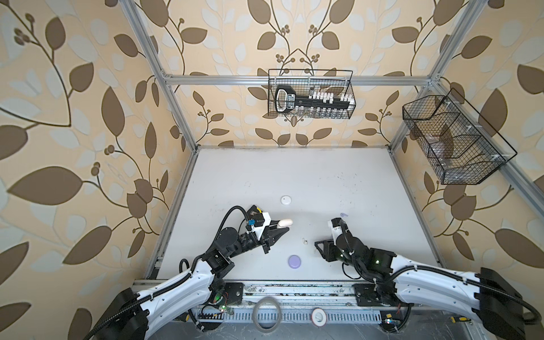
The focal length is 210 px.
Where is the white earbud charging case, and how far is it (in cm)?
(286, 200), 98.4 cm
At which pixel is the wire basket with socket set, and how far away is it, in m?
(292, 94), 0.826 m
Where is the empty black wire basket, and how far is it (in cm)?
(445, 123), 82.4 cm
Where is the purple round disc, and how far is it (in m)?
(294, 261), 0.817 m
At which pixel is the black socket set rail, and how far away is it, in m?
(286, 101), 0.857 m
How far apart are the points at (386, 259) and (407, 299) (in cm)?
13.7
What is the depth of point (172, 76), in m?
0.931
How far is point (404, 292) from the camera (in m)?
0.607
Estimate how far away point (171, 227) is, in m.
0.938
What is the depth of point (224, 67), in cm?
90.4
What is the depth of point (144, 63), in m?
0.855
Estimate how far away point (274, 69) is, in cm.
90.2
